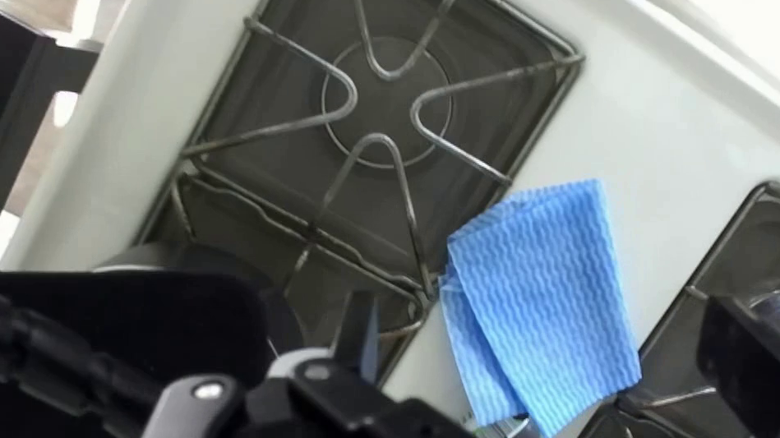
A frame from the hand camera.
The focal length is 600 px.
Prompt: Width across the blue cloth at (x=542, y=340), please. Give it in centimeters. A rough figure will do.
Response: 14 cm

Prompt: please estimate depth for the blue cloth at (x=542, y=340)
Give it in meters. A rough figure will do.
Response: 0.47 m

